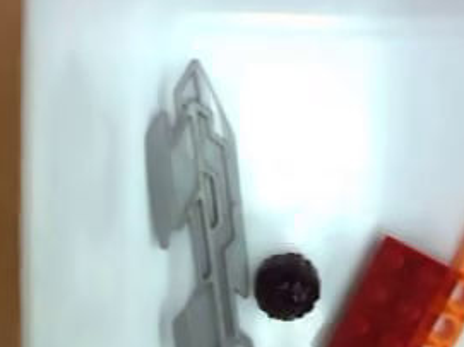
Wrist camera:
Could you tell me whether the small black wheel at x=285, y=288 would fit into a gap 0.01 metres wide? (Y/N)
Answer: N.
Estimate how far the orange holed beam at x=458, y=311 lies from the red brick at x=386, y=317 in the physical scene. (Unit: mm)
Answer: About 23 millimetres.
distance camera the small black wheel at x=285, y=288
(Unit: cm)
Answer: About 19 centimetres.
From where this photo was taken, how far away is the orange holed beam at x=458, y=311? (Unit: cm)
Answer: About 20 centimetres.
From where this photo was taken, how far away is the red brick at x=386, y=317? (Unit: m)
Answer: About 0.20 metres.
